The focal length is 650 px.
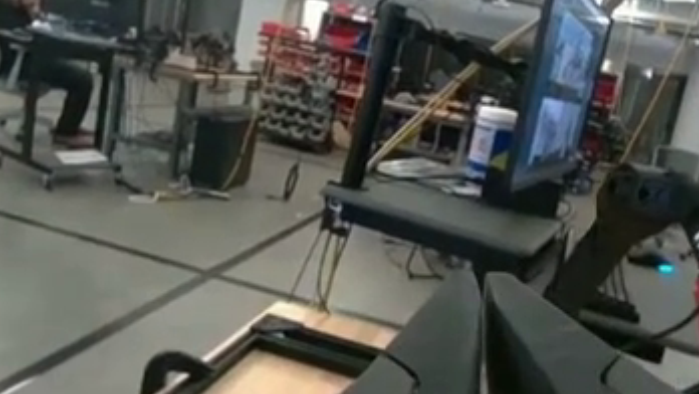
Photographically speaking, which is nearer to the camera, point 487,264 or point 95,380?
point 487,264

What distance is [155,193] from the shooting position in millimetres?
4300

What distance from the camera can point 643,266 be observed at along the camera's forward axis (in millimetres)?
1466

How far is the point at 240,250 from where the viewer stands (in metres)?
3.670

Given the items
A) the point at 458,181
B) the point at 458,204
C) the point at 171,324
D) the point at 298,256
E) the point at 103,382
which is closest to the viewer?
the point at 458,204

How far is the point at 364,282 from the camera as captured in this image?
3.418 meters

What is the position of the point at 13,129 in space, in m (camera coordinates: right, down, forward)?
(-2.434, -0.492, 5.018)

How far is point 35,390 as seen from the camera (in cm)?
222.3

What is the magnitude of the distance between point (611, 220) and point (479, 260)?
51.9 centimetres

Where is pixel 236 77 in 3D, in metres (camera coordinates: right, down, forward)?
(-0.850, -0.913, 5.081)

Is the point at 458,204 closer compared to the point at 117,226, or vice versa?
the point at 458,204

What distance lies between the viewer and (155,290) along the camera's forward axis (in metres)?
3.041

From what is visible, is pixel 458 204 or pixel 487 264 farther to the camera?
pixel 458 204

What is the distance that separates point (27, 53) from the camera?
14.283 feet

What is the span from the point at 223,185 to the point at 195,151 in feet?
1.037

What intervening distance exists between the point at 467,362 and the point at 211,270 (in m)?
3.361

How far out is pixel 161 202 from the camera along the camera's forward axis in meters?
4.177

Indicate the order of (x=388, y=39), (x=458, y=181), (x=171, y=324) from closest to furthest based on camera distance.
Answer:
(x=388, y=39) → (x=458, y=181) → (x=171, y=324)

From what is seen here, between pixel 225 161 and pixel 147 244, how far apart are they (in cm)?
145.3

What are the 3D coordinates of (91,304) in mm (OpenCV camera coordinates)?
(-1060, 446, 2834)

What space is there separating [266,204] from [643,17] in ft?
10.053

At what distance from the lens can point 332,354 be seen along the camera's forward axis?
94.6cm

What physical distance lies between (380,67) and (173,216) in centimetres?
290.9
